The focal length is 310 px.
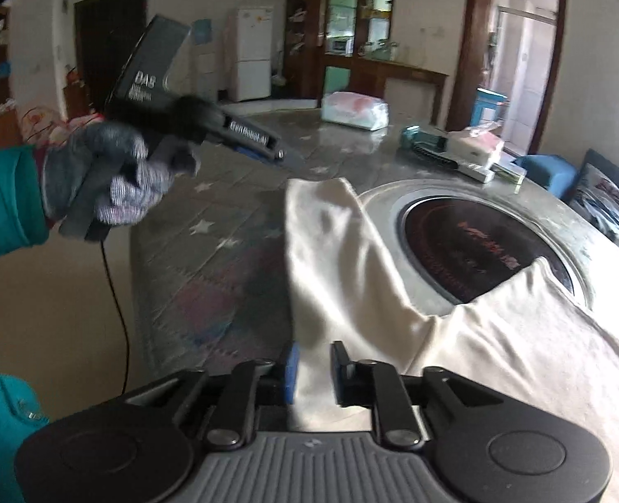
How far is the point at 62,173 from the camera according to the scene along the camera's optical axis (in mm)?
174

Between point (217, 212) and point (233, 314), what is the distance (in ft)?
0.472

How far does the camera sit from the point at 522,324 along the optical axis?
21.1 centimetres

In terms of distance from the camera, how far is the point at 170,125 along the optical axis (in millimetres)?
190

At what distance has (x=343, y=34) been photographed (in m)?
3.867

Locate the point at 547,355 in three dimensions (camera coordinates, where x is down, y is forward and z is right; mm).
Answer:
(81, 183, 196)

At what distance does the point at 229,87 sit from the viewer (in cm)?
387.4

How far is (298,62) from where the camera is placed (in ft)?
12.889

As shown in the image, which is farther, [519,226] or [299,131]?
[299,131]

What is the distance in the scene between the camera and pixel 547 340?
19.6 centimetres

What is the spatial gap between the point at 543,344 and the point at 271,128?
0.564 metres

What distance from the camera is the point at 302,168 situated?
41.5 cm

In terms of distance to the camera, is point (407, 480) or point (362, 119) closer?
point (407, 480)

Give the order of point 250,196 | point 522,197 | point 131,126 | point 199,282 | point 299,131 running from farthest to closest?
1. point 299,131
2. point 522,197
3. point 250,196
4. point 199,282
5. point 131,126

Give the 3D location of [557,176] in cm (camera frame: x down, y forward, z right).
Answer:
(-38.9, 106.9, 117.8)

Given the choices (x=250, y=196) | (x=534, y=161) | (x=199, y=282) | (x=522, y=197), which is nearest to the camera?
(x=199, y=282)

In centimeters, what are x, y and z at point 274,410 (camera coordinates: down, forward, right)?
(9.1, 15.8, -2.1)

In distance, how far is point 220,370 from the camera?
0.576 feet

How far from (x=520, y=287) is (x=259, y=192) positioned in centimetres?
30.4

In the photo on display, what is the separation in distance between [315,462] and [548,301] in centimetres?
30.6

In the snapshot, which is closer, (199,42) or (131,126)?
(131,126)

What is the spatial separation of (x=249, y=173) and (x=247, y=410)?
36.4cm

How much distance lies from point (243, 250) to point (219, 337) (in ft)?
0.312
